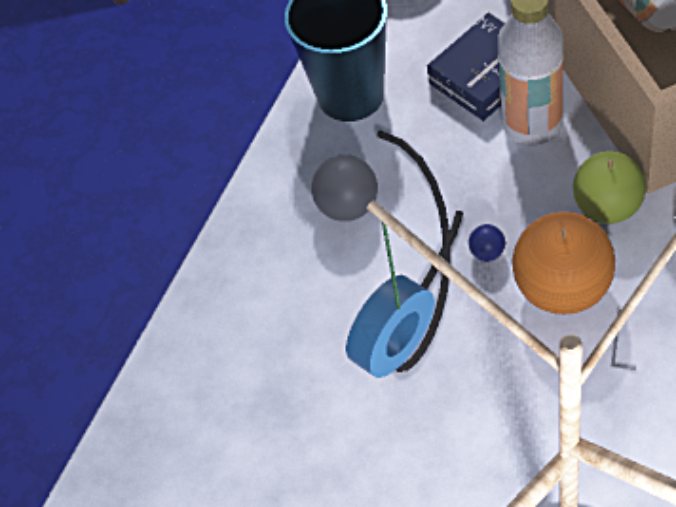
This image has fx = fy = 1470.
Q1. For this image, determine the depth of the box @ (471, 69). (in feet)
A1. 4.3 feet or so.

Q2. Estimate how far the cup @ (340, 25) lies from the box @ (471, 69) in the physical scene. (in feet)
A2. approx 0.4 feet

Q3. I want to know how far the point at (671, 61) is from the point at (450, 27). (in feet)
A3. Just about 0.7 feet.

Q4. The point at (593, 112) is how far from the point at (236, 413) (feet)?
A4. Straight line: 1.4 feet.

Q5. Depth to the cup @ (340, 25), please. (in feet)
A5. Approximately 4.3 feet.

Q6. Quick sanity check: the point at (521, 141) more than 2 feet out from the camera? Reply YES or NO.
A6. YES

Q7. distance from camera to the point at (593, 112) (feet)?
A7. 4.2 feet or so.

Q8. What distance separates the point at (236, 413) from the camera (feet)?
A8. It's 3.9 feet away.

